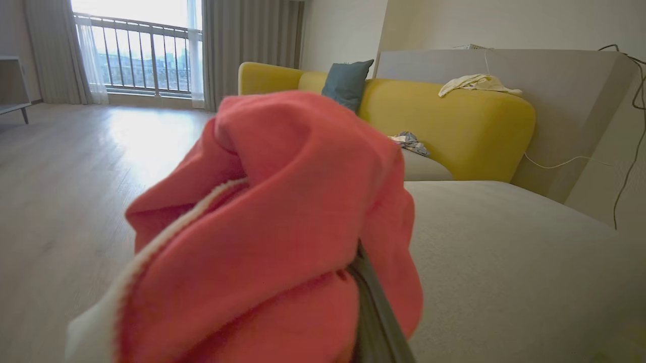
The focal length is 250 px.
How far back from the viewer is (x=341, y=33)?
254.9 cm

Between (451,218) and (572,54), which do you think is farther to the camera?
(572,54)

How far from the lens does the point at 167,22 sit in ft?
9.46

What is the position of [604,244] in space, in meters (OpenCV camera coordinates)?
(0.654, 0.147, 0.551)

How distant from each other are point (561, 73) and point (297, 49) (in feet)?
10.45

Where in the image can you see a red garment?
(272, 227)

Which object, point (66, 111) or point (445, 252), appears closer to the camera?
point (445, 252)

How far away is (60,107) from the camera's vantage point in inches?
94.44

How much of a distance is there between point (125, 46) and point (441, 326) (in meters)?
3.85

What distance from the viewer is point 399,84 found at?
1447 millimetres

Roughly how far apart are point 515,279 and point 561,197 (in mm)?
974

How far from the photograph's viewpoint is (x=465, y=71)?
133.0 cm

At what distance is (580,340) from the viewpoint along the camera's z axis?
13.19 inches

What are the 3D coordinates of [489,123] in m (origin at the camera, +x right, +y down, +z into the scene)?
(0.669, -0.233, 0.994)

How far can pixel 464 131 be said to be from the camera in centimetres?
106.0

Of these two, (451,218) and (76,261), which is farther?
(76,261)

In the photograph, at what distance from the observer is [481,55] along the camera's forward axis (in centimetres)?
125.2

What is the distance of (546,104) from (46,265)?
6.160ft
